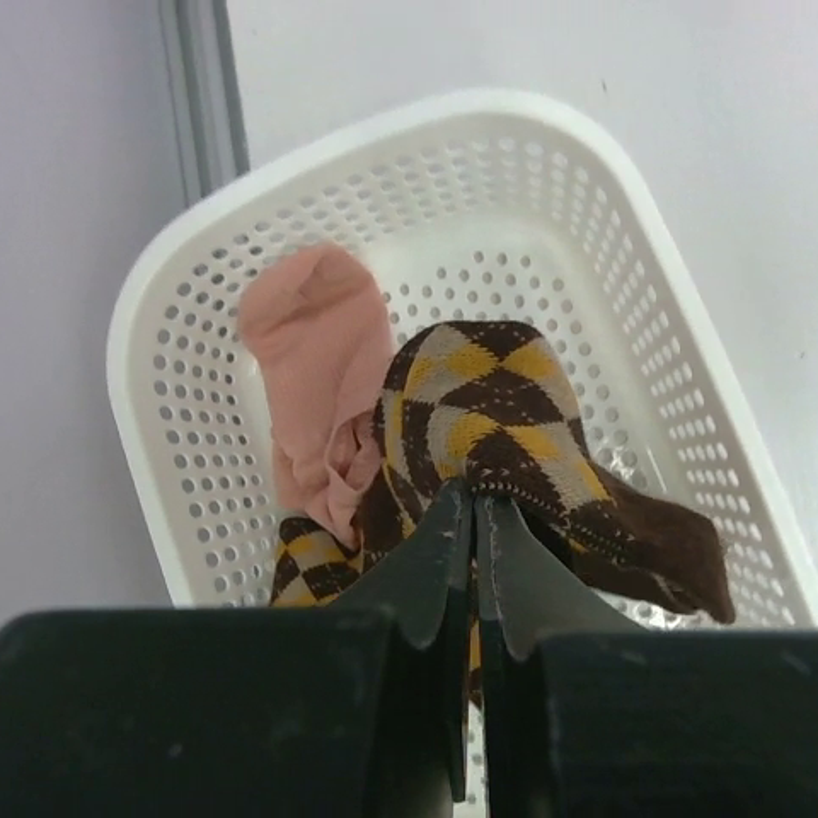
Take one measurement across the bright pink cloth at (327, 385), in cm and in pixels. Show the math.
Actual size ≈ 12.7 cm
Opposite edges: (296, 253), (355, 505)
Apparent size = √((355 - 296)² + (505 - 253)²) = 259 px
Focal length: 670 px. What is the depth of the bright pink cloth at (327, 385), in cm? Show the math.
Distance = focal length · actual size / apparent size = 670 · 12.7 / 259 = 32.9 cm
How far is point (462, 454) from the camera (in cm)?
13.8
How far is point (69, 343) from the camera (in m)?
0.326
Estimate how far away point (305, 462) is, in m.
0.335
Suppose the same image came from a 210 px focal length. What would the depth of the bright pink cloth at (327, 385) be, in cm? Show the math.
Distance = focal length · actual size / apparent size = 210 · 12.7 / 259 = 10.3 cm
